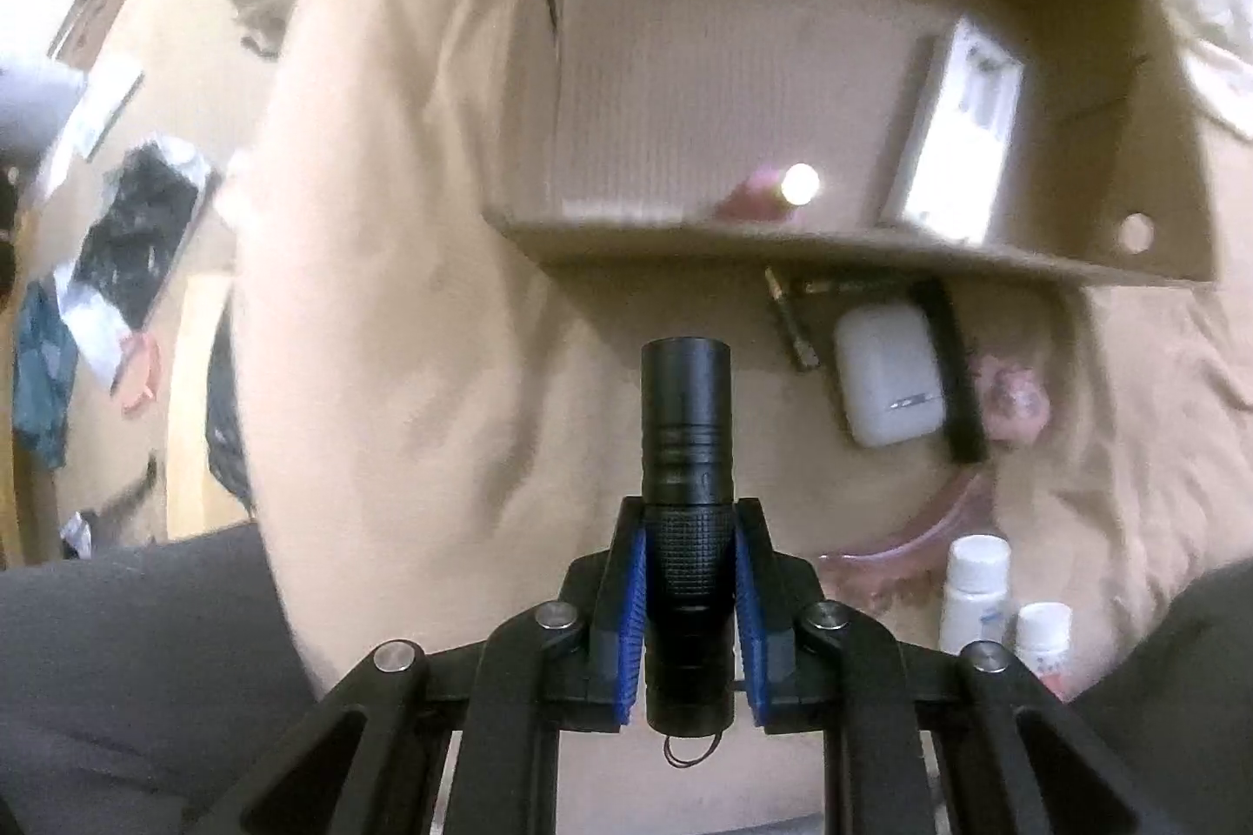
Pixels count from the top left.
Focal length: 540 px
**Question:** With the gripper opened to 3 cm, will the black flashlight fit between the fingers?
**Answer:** Yes.

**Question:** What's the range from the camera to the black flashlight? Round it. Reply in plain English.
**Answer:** It's about 11 cm away.

